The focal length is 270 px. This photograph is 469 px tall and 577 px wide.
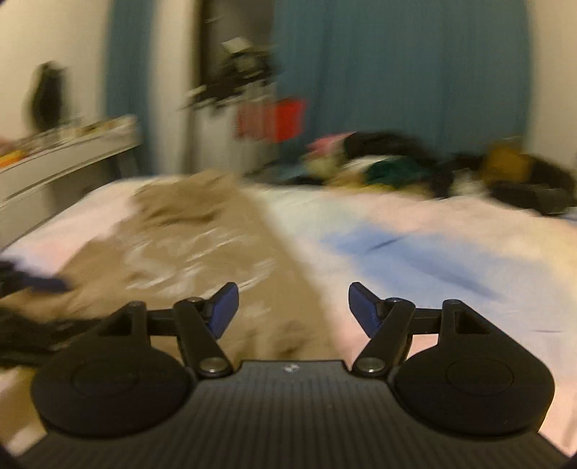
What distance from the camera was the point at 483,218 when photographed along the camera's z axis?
498mm

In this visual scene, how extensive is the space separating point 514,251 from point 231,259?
1.657 feet

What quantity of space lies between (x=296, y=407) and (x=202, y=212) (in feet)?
1.569

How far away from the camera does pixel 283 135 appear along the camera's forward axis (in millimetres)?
1233

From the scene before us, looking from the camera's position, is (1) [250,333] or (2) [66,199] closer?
(1) [250,333]

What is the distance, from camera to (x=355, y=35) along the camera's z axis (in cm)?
124.6

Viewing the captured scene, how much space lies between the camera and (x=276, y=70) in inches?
46.56

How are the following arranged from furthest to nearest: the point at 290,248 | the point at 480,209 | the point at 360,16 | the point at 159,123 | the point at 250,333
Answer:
the point at 159,123, the point at 360,16, the point at 480,209, the point at 290,248, the point at 250,333

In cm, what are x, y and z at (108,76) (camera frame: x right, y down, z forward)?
(-143.7, -115.6, 145.8)

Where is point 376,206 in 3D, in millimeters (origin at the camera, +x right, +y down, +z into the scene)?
(178, -41, 556)

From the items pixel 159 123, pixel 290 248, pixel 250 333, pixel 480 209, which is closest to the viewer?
pixel 250 333

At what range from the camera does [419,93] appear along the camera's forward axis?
133.5 cm

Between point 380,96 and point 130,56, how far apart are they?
178.1 cm

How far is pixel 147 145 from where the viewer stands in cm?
171.4

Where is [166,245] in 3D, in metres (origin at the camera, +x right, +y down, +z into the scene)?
(-0.184, 0.028, 0.355)

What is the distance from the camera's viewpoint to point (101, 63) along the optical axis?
1.409m

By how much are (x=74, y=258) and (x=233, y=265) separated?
0.921 ft

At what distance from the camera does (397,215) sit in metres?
0.521

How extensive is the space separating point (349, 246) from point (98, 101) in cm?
222.9

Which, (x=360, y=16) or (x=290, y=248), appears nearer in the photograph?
(x=290, y=248)

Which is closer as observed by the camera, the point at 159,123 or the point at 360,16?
the point at 360,16

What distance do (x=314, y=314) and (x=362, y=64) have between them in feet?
5.014

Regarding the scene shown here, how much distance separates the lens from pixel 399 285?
342 mm
